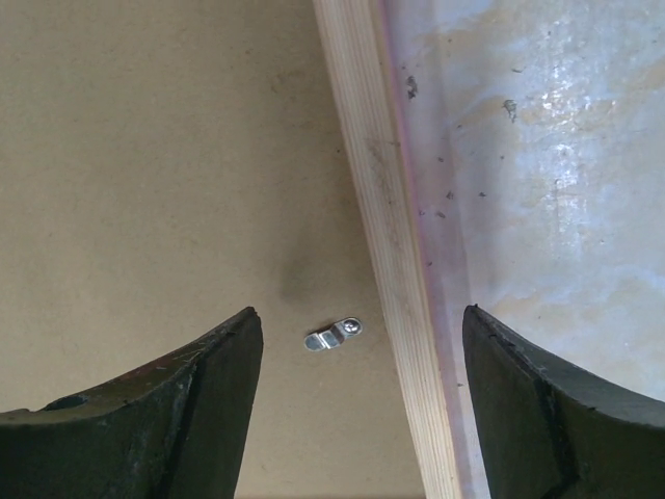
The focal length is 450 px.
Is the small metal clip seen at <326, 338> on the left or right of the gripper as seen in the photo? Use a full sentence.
The small metal clip seen at <326, 338> lies to the gripper's left.
